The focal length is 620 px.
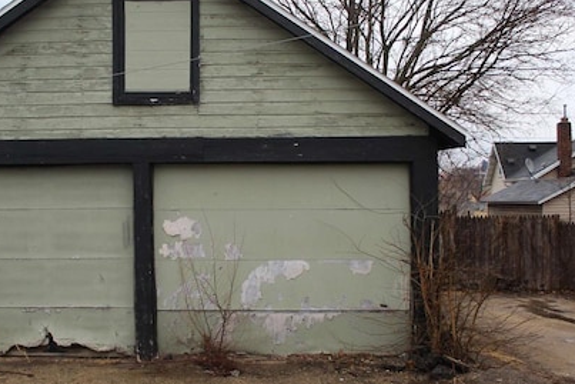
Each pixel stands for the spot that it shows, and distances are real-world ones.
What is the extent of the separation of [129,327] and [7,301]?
1596mm

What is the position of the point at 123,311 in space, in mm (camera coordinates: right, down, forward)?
(-2066, 1509, 7735)

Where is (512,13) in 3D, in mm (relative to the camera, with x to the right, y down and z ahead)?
(6717, -5322, 19186)

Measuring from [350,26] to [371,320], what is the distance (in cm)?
1431

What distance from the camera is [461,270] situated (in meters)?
7.37

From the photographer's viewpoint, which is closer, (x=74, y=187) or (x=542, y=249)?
(x=74, y=187)

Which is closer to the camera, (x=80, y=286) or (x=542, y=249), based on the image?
(x=80, y=286)

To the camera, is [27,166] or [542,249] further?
[542,249]

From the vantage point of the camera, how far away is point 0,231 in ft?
25.6

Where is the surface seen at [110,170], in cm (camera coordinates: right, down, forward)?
(-225, -27, 783)

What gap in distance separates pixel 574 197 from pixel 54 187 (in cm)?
2301

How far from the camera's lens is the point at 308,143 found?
772 cm

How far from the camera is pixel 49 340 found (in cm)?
775

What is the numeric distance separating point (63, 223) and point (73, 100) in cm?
155

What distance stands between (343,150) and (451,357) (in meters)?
2.75

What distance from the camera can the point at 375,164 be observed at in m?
7.89

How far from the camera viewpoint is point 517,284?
16.3m

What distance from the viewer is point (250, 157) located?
7.71 m

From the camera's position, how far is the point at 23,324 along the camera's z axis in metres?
7.74

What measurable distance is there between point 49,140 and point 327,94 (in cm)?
350

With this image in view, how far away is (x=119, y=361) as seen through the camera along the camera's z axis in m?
7.61
